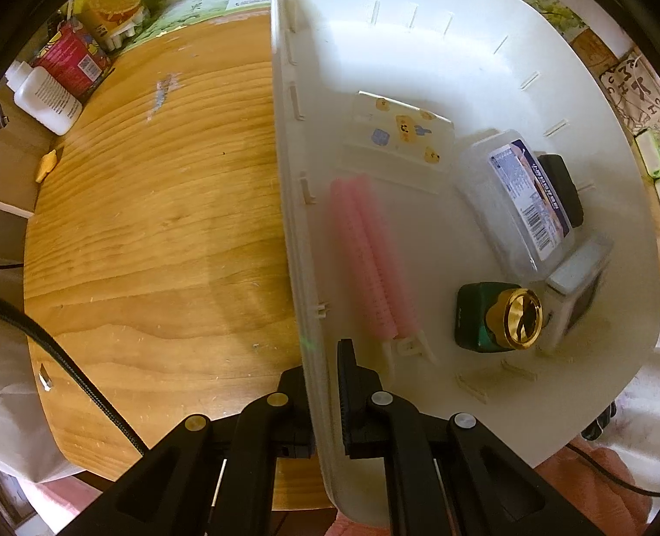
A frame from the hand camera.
Q1. Identify the one closer to the camera: the spot at pixel (x=460, y=178) or the spot at pixel (x=515, y=298).
A1. Should be the spot at pixel (x=515, y=298).

Q2. Range to the spot at pixel (x=346, y=135)?
A2. I'd estimate 15.6 centimeters.

Q3. What's the 3D distance the spot at pixel (x=131, y=352) to the spot at pixel (x=460, y=178)?
A3. Best guess: 27.4 centimeters.

Q4. Check whether the distance from the camera to the spot at pixel (x=485, y=215) is below 9 centimeters.
A4. no

Q5. Work out how far the spot at pixel (x=217, y=361) is from the camera's viewpoint.
A5. Depth: 16.0 centimeters.

Q6. Compute the depth of the spot at pixel (x=131, y=352) in camera coordinates.
A6. Depth: 15.4 centimeters.

Q7. Depth to the spot at pixel (x=458, y=119), please.
A7. 16.7 centimeters or so.

